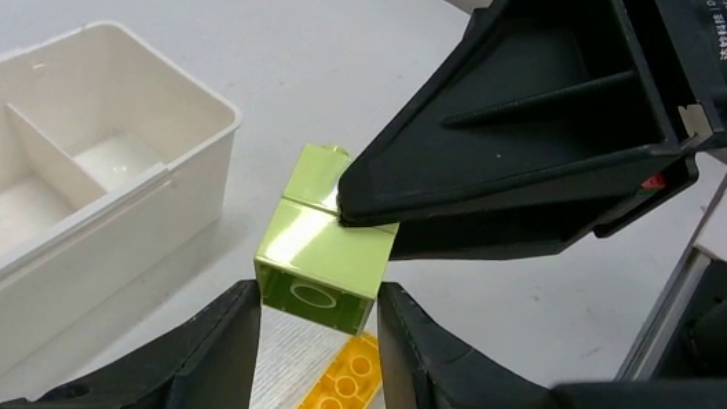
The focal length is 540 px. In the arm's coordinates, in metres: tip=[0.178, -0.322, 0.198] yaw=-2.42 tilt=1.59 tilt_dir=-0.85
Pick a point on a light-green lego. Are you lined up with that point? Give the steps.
Light-green lego: at (321, 267)
Where the gripper would land if it went straight down: (326, 293)
Gap right in the picture ≈ -0.004 m
Gap up in the picture ≈ -0.005 m (measured parallel to the ground, though from here the point appears above the landing spot)
Picture right, in the arm's axes = (cos(yaw), sin(yaw)) = (cos(-2.42), sin(-2.42)) = (-0.751, -0.661)
Picture up, in the arm's axes = (-sin(yaw), cos(yaw)) = (0.661, -0.751)
Move = gap right × picture right + gap up × picture up = -0.004 × (-0.751, -0.661) + (-0.005) × (0.661, -0.751) = (0.000, 0.006) m
Target = tip + move = (0.178, -0.322) + (0.000, 0.006) = (0.178, -0.316) m
Length of the move = √(0.000² + 0.006²) = 0.006 m
Lined up (within 0.02 m)? 0.006 < 0.02, so yes
